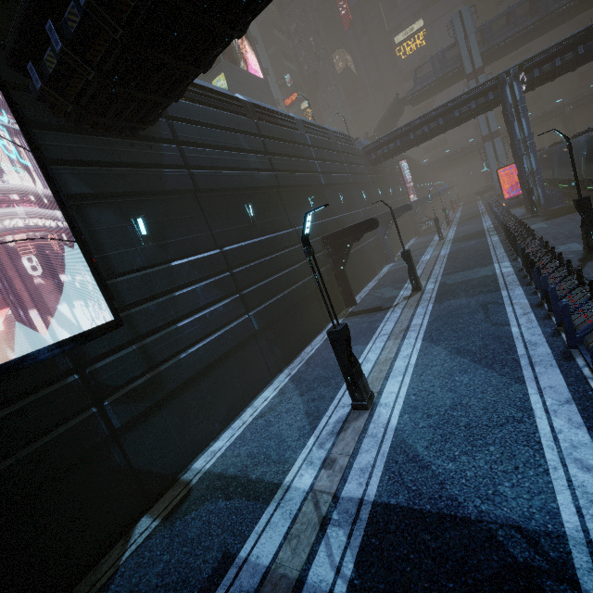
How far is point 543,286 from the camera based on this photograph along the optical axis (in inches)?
375

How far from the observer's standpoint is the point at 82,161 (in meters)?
8.21

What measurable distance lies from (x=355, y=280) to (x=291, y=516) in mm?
18070

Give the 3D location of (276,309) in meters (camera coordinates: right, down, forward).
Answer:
(-0.92, 0.62, 13.69)

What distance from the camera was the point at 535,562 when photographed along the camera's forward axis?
3.91 meters

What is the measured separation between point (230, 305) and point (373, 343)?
20.2 ft

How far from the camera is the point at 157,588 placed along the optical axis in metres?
5.55

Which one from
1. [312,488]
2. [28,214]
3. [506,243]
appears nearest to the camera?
[312,488]

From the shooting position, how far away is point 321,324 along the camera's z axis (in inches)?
674

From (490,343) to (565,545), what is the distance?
242 inches

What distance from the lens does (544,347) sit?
8094 mm

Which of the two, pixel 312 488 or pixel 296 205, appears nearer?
pixel 312 488

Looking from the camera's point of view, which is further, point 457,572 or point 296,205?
point 296,205

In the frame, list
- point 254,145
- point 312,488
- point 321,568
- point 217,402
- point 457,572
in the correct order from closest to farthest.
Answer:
point 457,572 → point 321,568 → point 312,488 → point 217,402 → point 254,145

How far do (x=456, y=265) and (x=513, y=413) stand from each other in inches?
601

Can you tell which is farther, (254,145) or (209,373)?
(254,145)

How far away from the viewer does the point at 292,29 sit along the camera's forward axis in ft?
231

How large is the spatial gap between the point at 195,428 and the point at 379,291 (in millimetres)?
15052

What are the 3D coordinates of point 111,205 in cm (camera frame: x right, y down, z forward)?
(-548, -271, 880)

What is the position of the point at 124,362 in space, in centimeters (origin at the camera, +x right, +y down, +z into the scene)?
(-461, 178, 795)

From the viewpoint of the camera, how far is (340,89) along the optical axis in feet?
258

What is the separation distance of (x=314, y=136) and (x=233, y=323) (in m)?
16.7

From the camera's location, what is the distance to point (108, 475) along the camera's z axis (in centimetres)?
729
